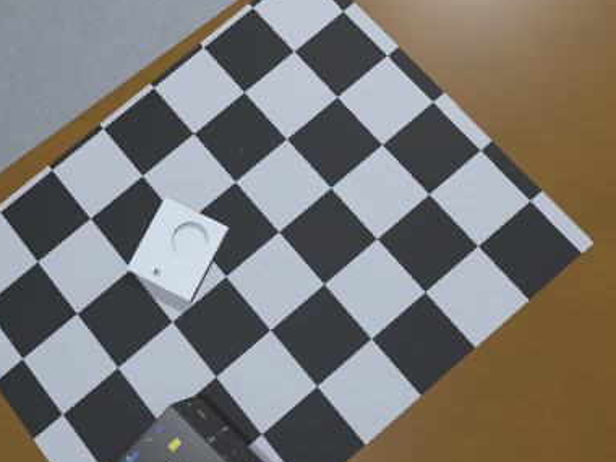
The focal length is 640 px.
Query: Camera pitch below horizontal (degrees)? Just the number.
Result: 79
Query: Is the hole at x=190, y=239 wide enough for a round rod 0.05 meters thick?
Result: no
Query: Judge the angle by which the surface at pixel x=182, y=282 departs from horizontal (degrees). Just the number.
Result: 0
